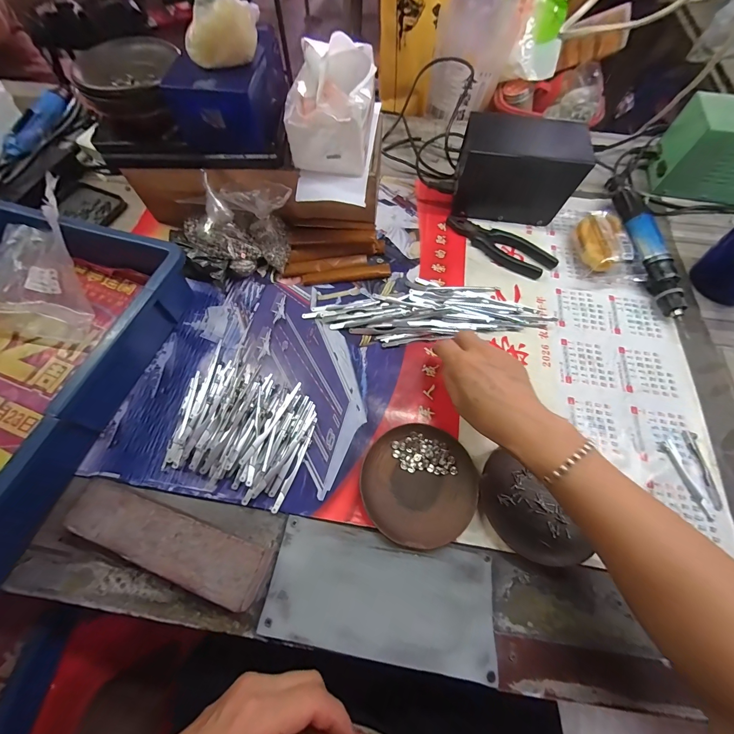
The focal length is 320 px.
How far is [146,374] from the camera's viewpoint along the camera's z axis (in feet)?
1.286

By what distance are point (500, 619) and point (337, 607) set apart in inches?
5.81

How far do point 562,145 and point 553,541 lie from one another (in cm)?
49.5

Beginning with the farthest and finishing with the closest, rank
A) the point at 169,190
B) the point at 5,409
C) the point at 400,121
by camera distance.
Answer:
the point at 400,121, the point at 169,190, the point at 5,409

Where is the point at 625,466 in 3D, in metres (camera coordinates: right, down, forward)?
(0.279, 0.107, 0.348)

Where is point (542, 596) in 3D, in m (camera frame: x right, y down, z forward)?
(0.162, 0.213, 0.298)

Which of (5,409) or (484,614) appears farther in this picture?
(5,409)

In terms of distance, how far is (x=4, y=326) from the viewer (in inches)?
16.38

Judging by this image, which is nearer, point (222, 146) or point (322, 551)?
point (322, 551)

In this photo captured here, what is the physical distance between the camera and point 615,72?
112.0 centimetres

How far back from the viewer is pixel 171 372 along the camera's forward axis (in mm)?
397

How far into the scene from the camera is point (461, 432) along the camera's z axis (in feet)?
1.234

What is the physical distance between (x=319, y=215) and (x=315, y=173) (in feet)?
0.199

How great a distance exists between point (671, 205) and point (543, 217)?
23.3 centimetres

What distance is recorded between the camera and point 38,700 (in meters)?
0.387

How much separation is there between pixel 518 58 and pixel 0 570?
1.006 m

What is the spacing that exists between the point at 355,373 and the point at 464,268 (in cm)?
23.3

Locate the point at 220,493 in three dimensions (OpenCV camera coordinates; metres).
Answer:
(-0.153, 0.132, 0.338)

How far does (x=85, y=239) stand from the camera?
0.436m

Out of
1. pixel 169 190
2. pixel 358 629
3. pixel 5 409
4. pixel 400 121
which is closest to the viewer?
pixel 358 629

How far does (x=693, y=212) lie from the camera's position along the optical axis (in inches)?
20.77

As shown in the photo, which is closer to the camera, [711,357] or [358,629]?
[358,629]

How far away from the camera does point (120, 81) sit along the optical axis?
368 mm
